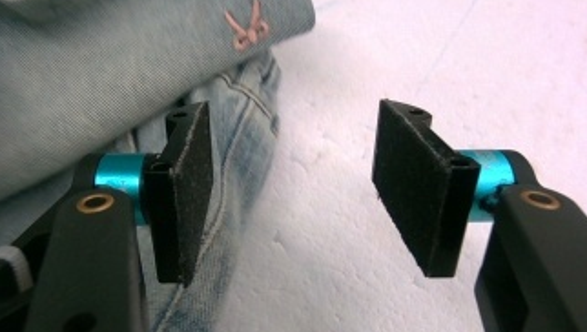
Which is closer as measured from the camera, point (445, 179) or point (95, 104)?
point (445, 179)

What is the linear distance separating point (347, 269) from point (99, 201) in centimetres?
10.2

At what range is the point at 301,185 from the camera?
172 mm

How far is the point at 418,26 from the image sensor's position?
0.230 metres

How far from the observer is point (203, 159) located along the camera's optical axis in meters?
0.103

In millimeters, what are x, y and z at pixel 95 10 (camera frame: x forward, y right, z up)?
(145, -77, 60)

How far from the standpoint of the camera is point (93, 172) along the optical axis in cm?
8.4

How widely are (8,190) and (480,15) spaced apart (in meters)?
0.254

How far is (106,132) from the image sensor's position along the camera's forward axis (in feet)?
0.492

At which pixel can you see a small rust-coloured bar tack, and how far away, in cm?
(250, 33), 16.4 cm

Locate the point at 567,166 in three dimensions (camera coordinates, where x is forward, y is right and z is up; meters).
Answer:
(0.176, 0.115, 0.000)

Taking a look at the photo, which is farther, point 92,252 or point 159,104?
point 159,104

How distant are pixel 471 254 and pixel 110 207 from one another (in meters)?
0.133

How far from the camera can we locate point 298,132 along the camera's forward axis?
18.8 cm

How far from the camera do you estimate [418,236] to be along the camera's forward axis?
94mm

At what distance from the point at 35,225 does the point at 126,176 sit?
20 millimetres

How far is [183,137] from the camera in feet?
0.295

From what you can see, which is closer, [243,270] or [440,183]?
[440,183]
